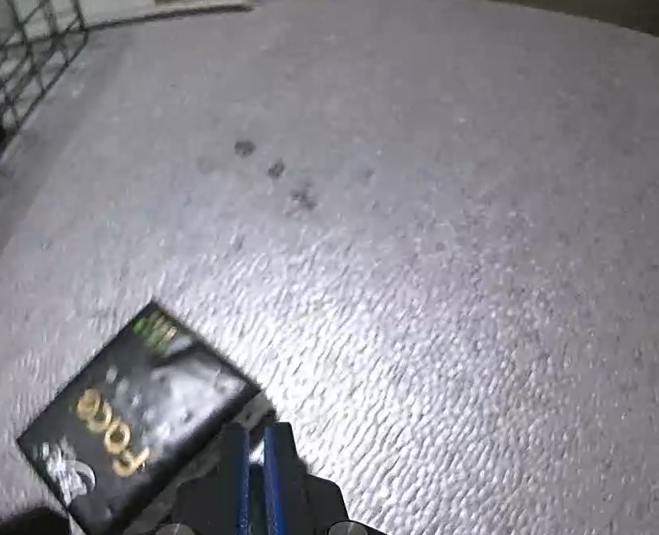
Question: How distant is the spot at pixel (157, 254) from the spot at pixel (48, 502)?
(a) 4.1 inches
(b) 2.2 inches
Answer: a

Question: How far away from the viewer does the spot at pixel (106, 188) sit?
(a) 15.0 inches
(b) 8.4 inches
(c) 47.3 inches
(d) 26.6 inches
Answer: b

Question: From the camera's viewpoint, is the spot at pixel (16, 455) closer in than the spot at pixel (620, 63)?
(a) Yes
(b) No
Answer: a

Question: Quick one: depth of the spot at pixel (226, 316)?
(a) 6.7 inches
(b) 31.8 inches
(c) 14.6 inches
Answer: a

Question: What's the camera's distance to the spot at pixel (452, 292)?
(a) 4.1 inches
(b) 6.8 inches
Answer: b

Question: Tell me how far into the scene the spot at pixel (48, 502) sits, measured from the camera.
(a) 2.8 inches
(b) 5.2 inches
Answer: b

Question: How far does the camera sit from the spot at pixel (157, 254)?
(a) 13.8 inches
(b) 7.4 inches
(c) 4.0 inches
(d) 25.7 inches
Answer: b

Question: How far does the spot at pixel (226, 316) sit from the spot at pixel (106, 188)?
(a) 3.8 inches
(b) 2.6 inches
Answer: a

